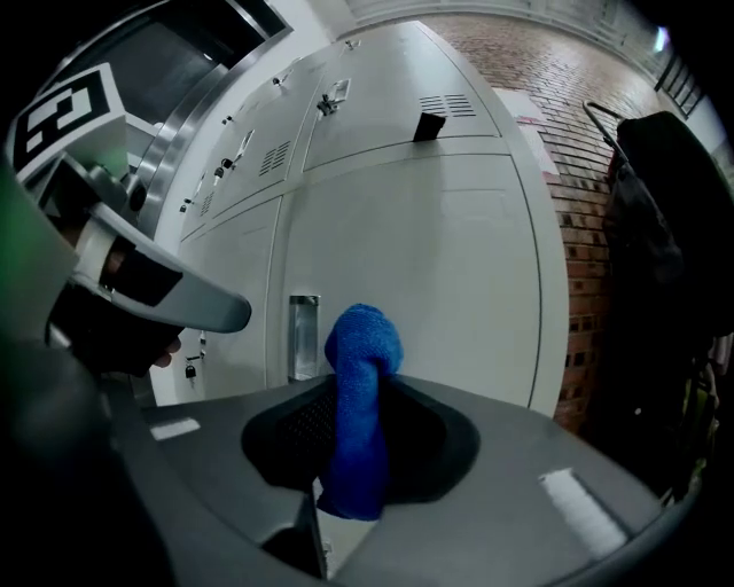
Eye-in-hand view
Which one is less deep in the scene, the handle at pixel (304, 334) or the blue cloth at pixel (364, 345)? the blue cloth
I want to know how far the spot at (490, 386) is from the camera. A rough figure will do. 11 centimeters
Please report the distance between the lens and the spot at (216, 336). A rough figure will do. 26 centimeters
